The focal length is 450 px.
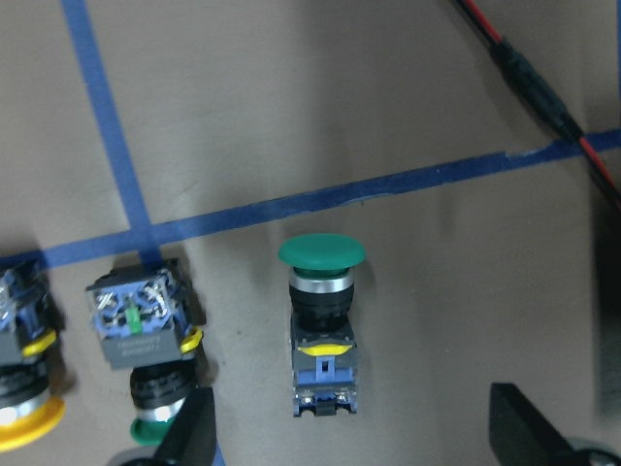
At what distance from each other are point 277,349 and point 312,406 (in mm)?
39

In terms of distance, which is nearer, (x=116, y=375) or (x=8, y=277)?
(x=8, y=277)

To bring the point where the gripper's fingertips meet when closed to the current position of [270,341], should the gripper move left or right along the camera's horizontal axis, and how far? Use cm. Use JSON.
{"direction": "left", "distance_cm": 3.5}

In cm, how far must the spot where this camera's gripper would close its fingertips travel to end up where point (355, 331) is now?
7.5

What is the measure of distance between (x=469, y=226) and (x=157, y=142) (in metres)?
0.154

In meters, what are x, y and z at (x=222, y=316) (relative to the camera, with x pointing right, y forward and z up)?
(-0.046, 0.228, -0.041)

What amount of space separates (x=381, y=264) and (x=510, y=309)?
0.074 metres

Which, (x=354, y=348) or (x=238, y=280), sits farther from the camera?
(x=238, y=280)

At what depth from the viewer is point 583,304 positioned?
237mm

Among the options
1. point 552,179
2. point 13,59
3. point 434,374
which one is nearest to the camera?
point 13,59

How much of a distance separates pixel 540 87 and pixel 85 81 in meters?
0.202

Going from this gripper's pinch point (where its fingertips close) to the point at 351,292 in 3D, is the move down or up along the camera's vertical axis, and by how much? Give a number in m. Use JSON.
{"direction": "up", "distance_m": 0.032}

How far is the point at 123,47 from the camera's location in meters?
0.193

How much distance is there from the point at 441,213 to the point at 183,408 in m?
0.148

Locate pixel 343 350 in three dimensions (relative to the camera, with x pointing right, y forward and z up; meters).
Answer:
(0.013, 0.194, -0.050)

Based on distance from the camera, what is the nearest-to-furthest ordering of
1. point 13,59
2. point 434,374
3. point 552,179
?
1. point 13,59
2. point 552,179
3. point 434,374

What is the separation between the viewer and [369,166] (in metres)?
0.213

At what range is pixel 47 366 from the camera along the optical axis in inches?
8.52

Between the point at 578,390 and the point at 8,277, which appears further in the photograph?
the point at 578,390

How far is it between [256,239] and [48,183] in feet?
0.321

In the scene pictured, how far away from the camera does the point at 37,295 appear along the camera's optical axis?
20.9 centimetres

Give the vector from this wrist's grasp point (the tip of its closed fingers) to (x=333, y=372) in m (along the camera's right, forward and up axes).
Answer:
(-0.004, 0.038, -0.003)

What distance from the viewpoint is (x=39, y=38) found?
190 millimetres

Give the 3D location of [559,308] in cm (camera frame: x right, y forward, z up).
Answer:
(13.0, 23.7, -3.9)

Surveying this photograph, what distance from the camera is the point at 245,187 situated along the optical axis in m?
0.212

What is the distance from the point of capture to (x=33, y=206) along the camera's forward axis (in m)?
0.207

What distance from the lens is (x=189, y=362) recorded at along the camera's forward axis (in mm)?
212
